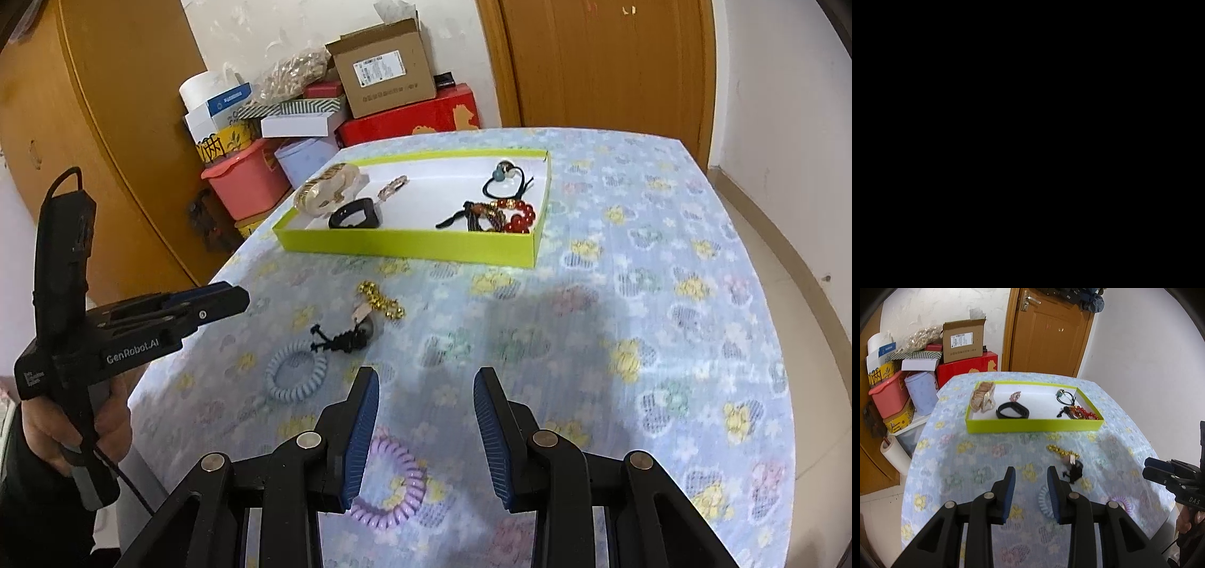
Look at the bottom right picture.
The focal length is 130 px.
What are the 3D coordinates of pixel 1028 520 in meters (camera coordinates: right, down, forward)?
(-0.003, 0.104, 0.139)

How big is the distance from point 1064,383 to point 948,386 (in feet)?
1.279

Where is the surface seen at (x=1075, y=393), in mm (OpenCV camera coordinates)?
(133, -125, 361)

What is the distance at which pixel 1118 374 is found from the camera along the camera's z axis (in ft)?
3.236

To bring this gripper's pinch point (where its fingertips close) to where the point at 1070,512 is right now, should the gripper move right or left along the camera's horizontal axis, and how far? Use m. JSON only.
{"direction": "right", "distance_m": 0.024}

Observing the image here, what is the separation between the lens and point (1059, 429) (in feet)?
0.826

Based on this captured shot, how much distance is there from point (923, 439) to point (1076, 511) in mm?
261

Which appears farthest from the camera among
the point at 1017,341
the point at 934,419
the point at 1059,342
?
the point at 1059,342

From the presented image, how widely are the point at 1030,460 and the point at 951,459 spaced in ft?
0.407

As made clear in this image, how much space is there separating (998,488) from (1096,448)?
0.215 metres

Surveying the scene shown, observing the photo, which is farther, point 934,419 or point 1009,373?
point 1009,373

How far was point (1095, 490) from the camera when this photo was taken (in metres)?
0.177

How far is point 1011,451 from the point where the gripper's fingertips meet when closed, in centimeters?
8.3

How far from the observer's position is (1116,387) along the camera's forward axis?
1.059 m

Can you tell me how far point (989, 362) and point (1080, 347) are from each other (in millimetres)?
1011

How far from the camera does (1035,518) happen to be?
0.142m

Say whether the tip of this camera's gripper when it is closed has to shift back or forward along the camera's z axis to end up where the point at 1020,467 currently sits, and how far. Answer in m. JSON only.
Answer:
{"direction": "forward", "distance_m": 0.060}

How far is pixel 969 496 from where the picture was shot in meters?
0.147

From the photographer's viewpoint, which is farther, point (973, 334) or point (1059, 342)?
point (1059, 342)

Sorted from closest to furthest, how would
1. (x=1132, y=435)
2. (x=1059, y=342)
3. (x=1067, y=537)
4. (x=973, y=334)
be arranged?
(x=1067, y=537) → (x=1132, y=435) → (x=973, y=334) → (x=1059, y=342)

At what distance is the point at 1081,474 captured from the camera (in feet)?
0.593

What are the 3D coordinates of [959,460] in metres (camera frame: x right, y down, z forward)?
(-0.109, 0.037, 0.181)

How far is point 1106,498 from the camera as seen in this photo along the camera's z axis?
16.7cm

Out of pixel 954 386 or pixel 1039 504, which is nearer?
pixel 1039 504

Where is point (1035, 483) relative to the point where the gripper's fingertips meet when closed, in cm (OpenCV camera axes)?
(0.7, 3.2, 4.5)

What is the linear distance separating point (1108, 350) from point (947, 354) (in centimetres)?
140.1

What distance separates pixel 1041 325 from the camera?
30.02 inches
